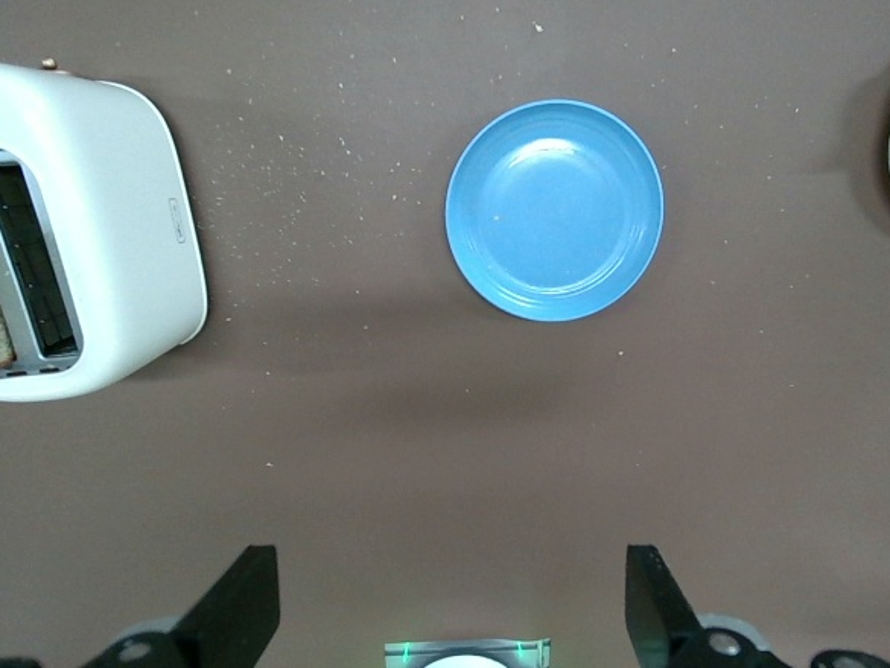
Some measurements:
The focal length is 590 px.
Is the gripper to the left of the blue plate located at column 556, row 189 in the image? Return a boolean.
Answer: True
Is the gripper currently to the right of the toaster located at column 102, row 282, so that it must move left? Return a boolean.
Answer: True
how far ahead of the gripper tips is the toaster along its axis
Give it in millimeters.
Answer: 236
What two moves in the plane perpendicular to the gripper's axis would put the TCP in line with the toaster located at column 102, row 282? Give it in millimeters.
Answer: left 252, then up 76
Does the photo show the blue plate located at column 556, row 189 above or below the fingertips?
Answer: Above
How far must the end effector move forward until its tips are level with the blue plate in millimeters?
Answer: 395
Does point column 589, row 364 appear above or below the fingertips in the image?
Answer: Above
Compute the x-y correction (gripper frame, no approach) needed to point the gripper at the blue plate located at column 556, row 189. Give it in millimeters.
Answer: right 69, then up 161
